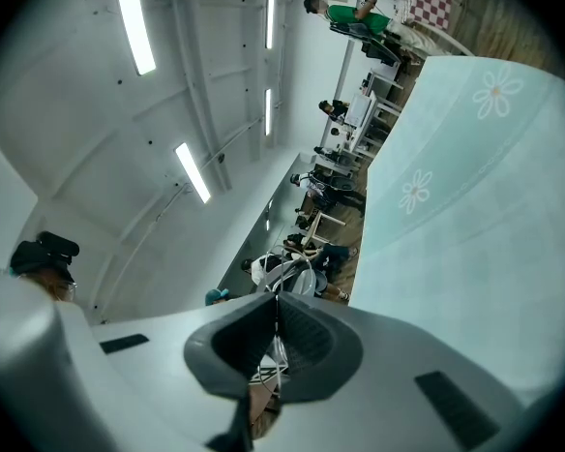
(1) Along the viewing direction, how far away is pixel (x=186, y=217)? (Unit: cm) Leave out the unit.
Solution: 308.1
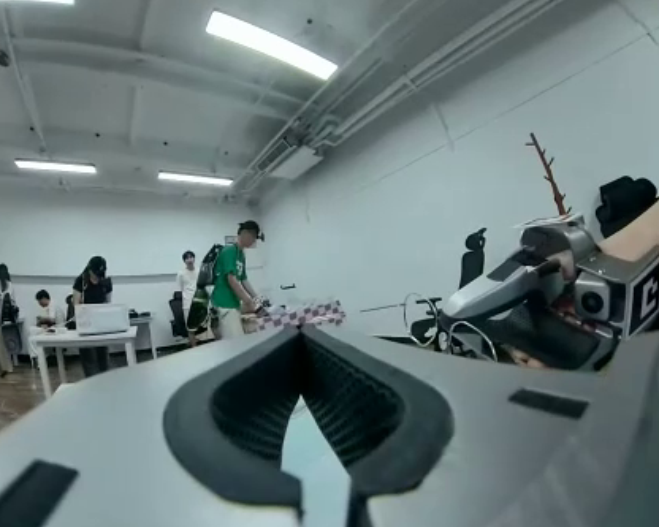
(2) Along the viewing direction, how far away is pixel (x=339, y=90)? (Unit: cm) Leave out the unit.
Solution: 269.8
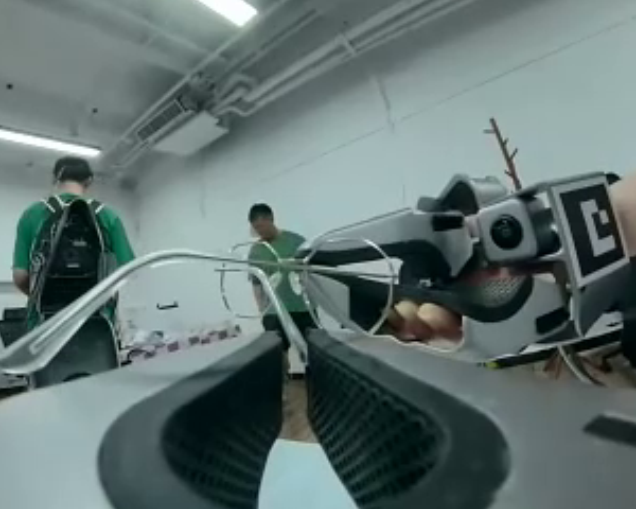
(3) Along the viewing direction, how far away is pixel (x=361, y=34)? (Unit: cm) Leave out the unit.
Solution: 232.4
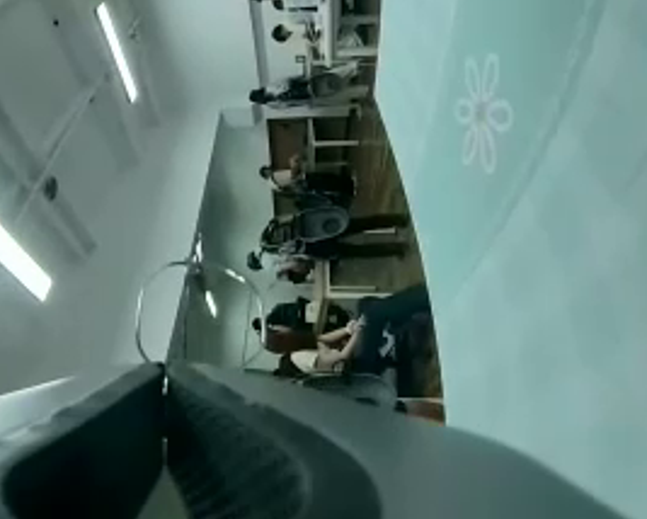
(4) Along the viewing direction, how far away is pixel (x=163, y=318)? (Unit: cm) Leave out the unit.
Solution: 329.1
